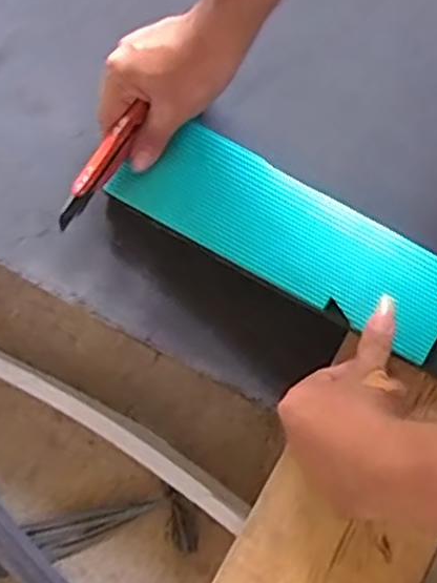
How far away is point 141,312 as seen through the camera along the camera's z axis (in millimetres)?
605

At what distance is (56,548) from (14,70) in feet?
1.394

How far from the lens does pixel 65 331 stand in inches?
29.36

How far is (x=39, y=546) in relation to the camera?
0.700 metres

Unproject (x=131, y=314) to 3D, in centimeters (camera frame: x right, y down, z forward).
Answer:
(-6.7, 1.7, 60.3)

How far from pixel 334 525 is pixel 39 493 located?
297 millimetres

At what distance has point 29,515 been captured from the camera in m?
0.706

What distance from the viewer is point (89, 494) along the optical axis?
70.8cm

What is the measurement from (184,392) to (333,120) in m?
0.294

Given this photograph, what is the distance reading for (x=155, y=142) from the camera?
57.8 centimetres

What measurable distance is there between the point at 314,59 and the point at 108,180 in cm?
19.9

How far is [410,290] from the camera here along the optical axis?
0.541 meters

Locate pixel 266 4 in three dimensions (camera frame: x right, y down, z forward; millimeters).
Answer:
(34, -199, 502)

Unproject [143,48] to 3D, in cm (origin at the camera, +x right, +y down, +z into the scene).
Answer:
(-5.4, -17.8, 54.1)

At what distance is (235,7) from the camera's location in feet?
1.605

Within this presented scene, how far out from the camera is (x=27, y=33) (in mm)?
665

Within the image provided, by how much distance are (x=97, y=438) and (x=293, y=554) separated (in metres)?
0.248
